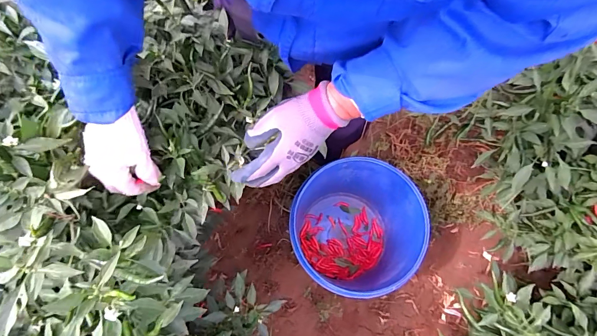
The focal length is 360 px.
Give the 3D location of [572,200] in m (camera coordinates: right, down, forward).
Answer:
(0.517, 0.061, 0.679)

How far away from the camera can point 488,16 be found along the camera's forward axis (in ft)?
1.029

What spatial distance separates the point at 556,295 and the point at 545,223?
0.147 meters

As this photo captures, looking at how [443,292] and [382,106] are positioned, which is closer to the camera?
[382,106]

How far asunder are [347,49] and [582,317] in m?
0.579

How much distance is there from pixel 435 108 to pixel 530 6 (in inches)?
5.85

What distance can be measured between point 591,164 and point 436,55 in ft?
1.848

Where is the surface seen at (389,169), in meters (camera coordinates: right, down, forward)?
(0.216, 0.004, 0.859)

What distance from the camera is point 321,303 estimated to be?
1061 millimetres

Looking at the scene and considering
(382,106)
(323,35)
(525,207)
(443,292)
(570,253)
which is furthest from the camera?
(443,292)

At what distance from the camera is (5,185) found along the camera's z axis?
472 millimetres

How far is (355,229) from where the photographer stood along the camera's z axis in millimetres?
1161

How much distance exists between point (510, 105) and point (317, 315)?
79.5cm

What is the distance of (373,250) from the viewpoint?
1.126m

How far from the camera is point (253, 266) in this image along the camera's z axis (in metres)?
1.117

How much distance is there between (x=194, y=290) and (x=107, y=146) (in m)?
0.224

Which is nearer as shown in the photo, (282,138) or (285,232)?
(282,138)

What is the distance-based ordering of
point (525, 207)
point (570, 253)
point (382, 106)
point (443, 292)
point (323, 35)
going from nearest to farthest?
point (382, 106) < point (323, 35) < point (570, 253) < point (525, 207) < point (443, 292)

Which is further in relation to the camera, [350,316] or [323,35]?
[350,316]

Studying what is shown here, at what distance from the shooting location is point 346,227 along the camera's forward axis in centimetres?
116.1

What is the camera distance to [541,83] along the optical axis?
0.612 meters

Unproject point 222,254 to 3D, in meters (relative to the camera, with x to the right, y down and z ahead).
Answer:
(-0.230, 0.260, 1.082)

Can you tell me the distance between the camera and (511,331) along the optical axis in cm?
54.7
